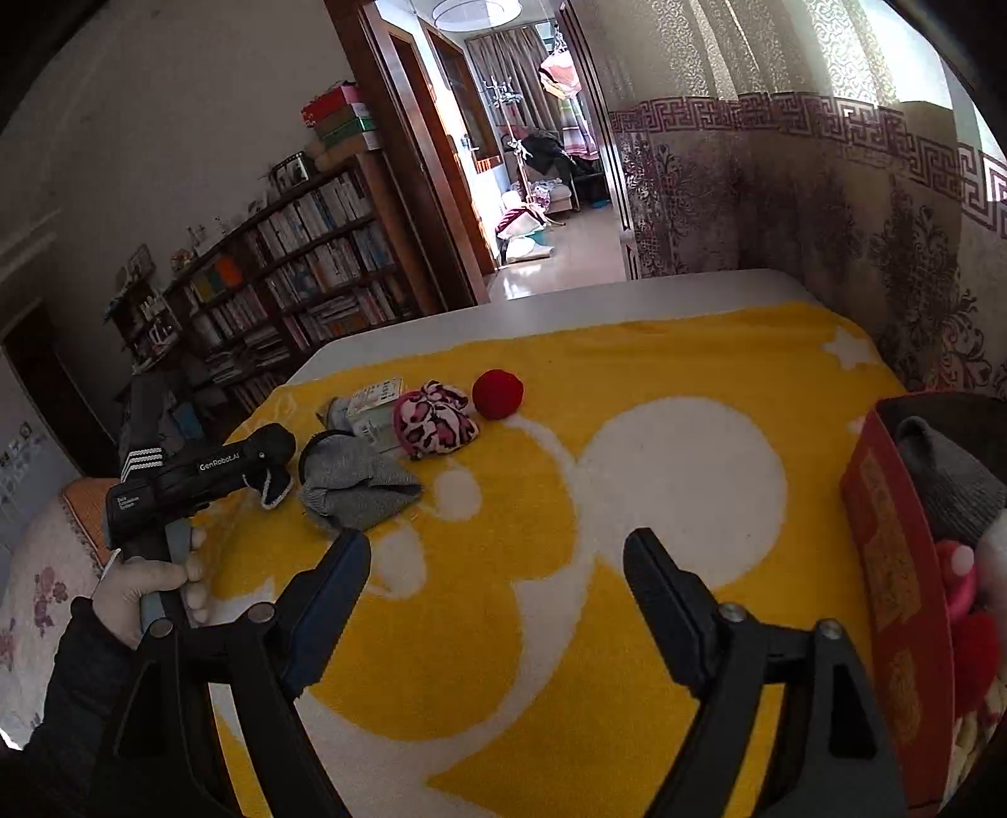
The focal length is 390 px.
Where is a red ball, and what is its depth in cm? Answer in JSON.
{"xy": [498, 394], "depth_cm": 29.5}
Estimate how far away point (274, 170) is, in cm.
123.4
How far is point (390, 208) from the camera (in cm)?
134.1
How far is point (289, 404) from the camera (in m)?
0.477
